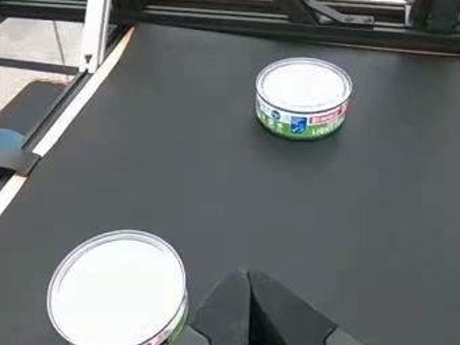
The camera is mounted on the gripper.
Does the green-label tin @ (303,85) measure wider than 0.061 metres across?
Yes.
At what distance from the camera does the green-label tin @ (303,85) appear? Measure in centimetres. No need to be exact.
That's 40 centimetres.
